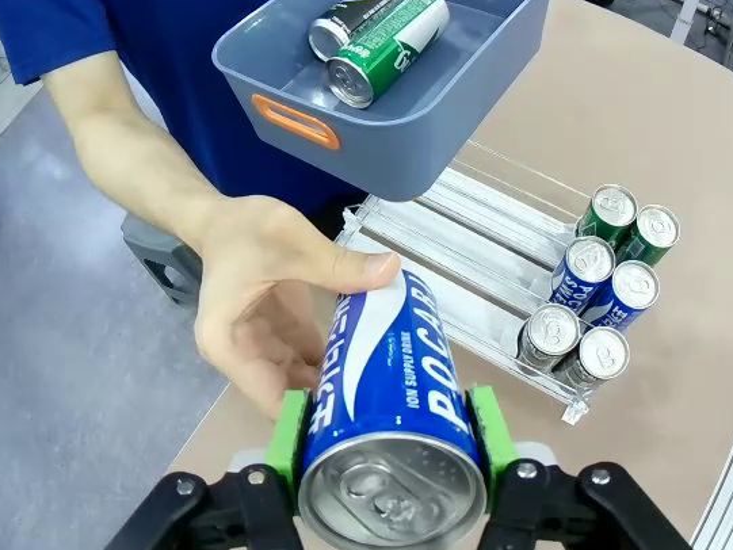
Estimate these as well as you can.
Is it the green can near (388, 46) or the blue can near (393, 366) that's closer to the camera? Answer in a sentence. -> Between the green can near (388, 46) and the blue can near (393, 366), the lens is nearest to the blue can.
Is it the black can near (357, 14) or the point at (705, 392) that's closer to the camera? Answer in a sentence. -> Between the black can near (357, 14) and the point at (705, 392), the lens is nearest to the black can near (357, 14).
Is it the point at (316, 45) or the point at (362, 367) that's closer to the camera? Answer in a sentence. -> Between the point at (316, 45) and the point at (362, 367), the lens is nearest to the point at (362, 367).
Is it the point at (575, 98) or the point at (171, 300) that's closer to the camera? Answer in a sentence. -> Between the point at (575, 98) and the point at (171, 300), the lens is nearest to the point at (575, 98).
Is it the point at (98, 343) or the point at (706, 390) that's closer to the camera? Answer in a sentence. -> Between the point at (98, 343) and the point at (706, 390), the lens is nearest to the point at (706, 390).
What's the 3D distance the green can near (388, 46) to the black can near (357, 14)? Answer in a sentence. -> The real-world distance between the green can near (388, 46) and the black can near (357, 14) is approximately 0.054 metres.
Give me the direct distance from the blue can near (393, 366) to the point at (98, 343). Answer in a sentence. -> A string stretched from the blue can near (393, 366) to the point at (98, 343) would measure 1.823 metres.
